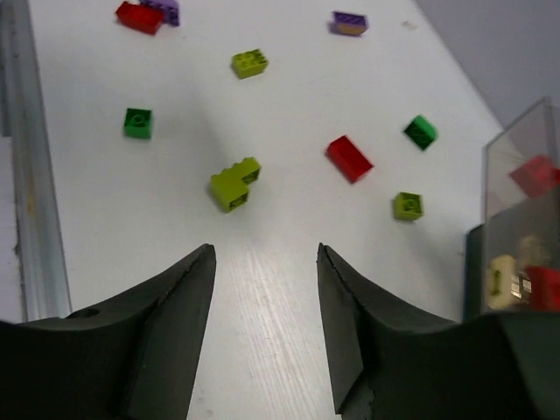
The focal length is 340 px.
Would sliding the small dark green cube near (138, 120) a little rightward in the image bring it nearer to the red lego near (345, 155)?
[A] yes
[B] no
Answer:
A
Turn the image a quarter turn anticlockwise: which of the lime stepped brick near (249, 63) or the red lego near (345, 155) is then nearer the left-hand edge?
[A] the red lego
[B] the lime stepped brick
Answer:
B
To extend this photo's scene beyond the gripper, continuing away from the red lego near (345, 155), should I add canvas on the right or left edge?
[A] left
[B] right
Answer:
A
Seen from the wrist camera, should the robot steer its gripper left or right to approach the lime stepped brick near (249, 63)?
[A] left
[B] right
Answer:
A
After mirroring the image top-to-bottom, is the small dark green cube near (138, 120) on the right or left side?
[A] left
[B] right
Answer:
A
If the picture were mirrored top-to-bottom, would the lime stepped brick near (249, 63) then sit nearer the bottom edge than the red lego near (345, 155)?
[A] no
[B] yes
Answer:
B
